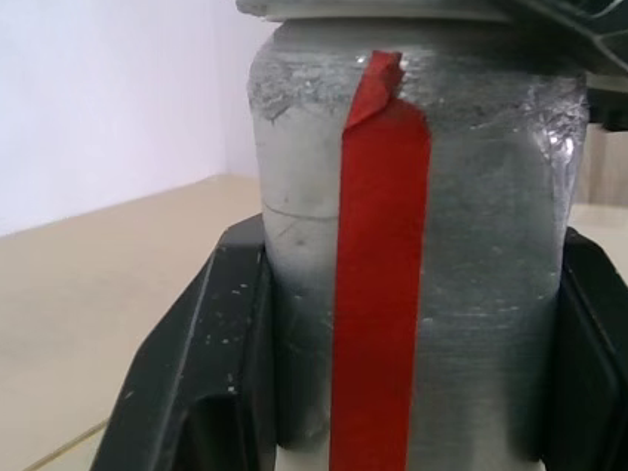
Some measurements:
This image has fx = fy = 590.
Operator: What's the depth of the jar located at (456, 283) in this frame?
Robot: 6.5cm
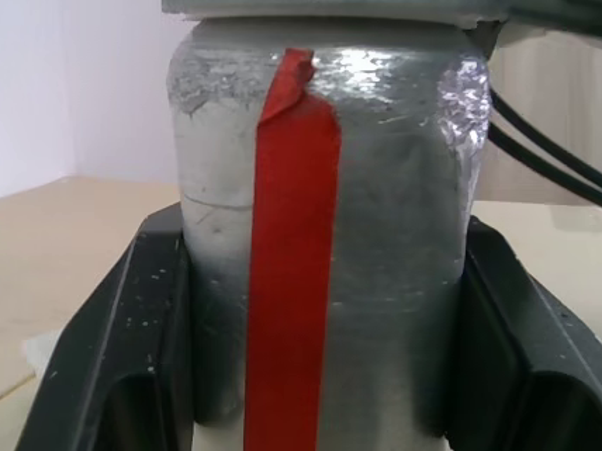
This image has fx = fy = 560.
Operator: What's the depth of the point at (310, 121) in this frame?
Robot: 6.1cm
